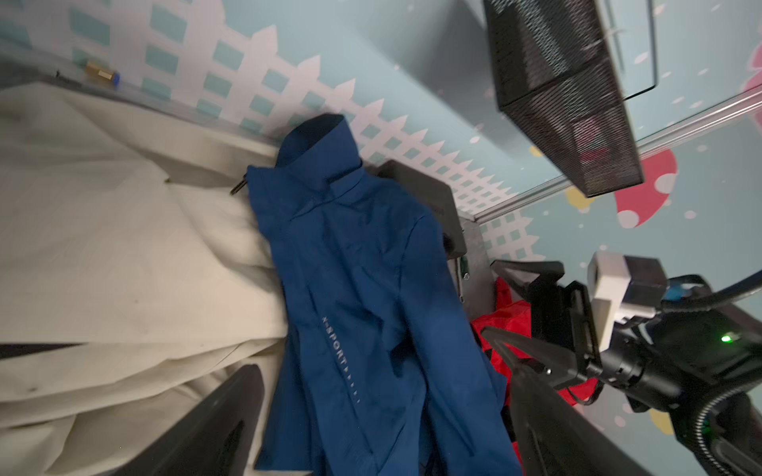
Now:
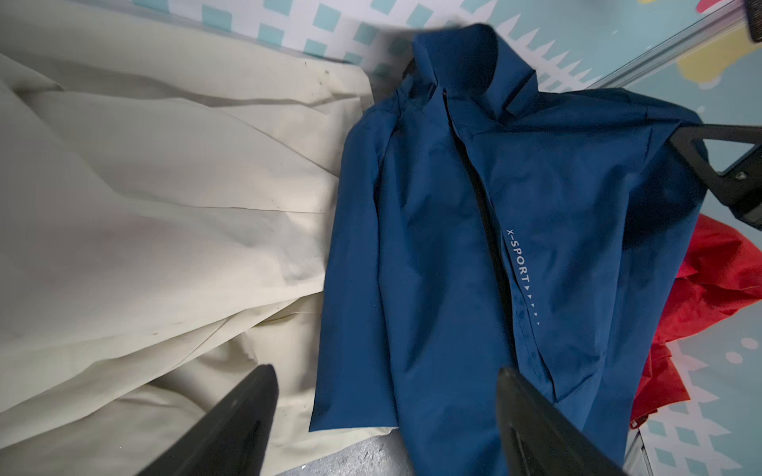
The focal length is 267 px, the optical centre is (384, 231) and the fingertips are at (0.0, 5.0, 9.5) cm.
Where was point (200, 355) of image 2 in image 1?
[219, 369]
